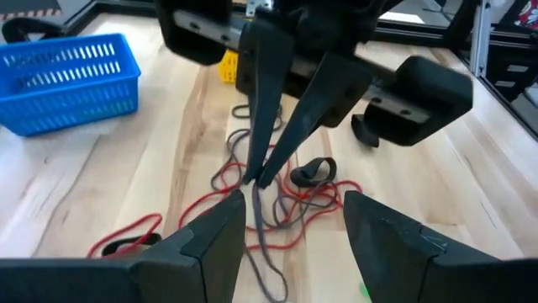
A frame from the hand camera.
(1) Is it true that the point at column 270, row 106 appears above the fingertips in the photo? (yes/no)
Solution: yes
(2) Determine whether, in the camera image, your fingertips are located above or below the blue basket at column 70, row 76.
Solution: below
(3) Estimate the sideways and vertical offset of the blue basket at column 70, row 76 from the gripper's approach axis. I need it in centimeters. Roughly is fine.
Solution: 28 cm to the left, 3 cm up
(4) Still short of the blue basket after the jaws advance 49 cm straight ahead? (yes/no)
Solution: no
